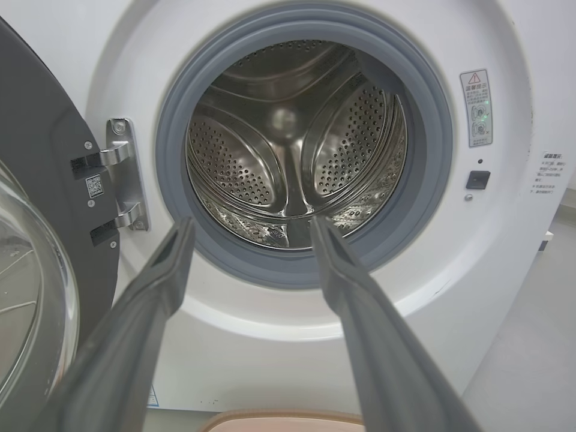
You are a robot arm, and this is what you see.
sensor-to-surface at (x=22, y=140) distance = 21 cm
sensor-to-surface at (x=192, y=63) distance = 30 cm
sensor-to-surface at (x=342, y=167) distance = 78 cm
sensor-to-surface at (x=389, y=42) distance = 30 cm
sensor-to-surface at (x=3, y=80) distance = 19 cm
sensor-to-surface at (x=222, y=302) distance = 45 cm
